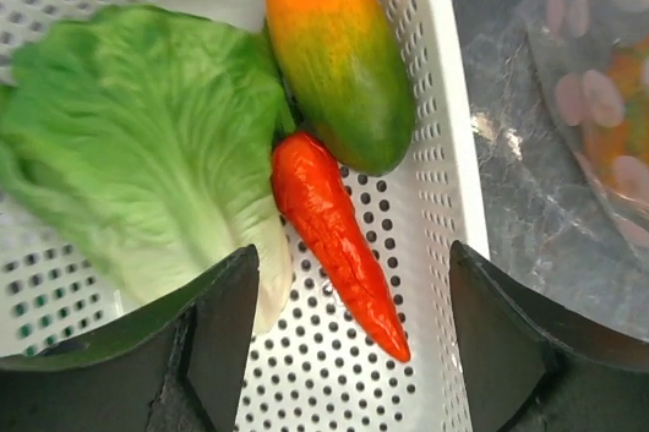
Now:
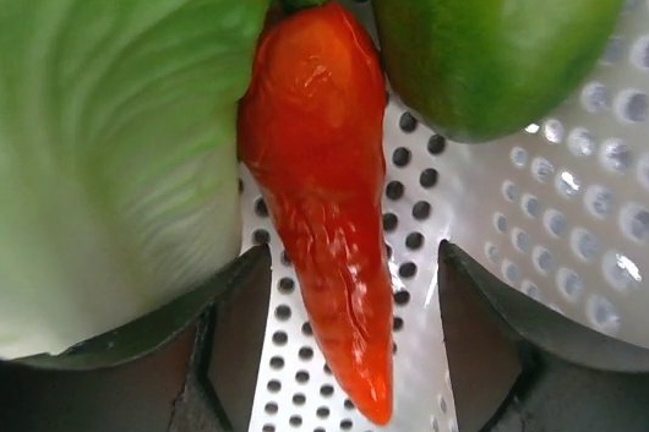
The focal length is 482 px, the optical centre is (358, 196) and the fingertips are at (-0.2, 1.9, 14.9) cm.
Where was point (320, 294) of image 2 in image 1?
[335, 271]
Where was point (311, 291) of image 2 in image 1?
[330, 270]
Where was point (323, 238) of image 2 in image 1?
[328, 239]
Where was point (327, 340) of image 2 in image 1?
[349, 300]
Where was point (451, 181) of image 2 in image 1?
[396, 204]
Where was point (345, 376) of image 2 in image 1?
[367, 324]
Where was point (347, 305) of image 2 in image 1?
[353, 275]
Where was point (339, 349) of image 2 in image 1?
[358, 305]
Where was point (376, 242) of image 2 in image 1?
[353, 235]
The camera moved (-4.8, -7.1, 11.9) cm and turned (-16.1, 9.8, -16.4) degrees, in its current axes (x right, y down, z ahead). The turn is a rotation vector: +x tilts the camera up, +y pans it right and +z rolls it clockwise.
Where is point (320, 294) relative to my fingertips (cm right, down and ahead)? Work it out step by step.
In image 1: (335, 271)
Lens distortion: small
With the camera's turn undone = (335, 271) rotated by (16.1, -9.8, 16.4) degrees = (250, 114)
Shift in y = 114 - 294 = -180 px
Pixels from centre = 114 - 196 = -82 px
Depth = (focal length * move down - pixels from centre * move ahead) / shift = (482 * (-7.1) - (-82) * 11.9) / (-180) = (-3422.2 - (-975.8)) / (-180) = -2446.4 / (-180) = 13.6 cm
Right of the camera = (x - centre x) * depth / focal length = (320 - 358) * 13.6 / 482 = -1.1 cm
Down from the camera = (y - centre y) * depth / focal length = (294 - 196) * 13.6 / 482 = 2.8 cm
Offset = (right, down, depth) - fingertips = (-1.1, 2.8, 13.6) - (-0.2, 1.9, 14.9) = (-0.9, 0.9, -1.3) cm
Between the fingers? yes
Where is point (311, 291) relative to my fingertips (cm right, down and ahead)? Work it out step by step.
In image 1: (330, 270)
Lens distortion: small
With the camera's turn undone = (330, 270) rotated by (16.1, -9.8, 16.4) degrees = (245, 112)
Shift in y = 112 - 291 = -179 px
Pixels from centre = 112 - 196 = -84 px
Depth = (focal length * move down - pixels from centre * move ahead) / shift = (482 * (-7.1) - (-84) * 11.9) / (-179) = (-3422.2 - (-999.6)) / (-179) = -2422.6 / (-179) = 13.5 cm
Right of the camera = (x - centre x) * depth / focal length = (311 - 358) * 13.5 / 482 = -1.3 cm
Down from the camera = (y - centre y) * depth / focal length = (291 - 196) * 13.5 / 482 = 2.7 cm
Offset = (right, down, depth) - fingertips = (-1.3, 2.7, 13.5) - (-0.2, 1.9, 14.9) = (-1.1, 0.8, -1.4) cm
Between the fingers? yes
